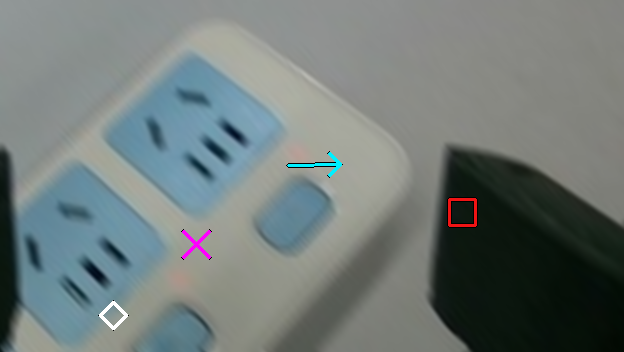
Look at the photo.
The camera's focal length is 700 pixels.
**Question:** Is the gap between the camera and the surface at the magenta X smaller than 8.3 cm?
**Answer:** No.

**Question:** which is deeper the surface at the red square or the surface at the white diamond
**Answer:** The surface at the white diamond.

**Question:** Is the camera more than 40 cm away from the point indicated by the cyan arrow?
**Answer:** No.

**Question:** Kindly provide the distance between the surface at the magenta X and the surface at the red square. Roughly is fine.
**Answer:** About 8 cm.

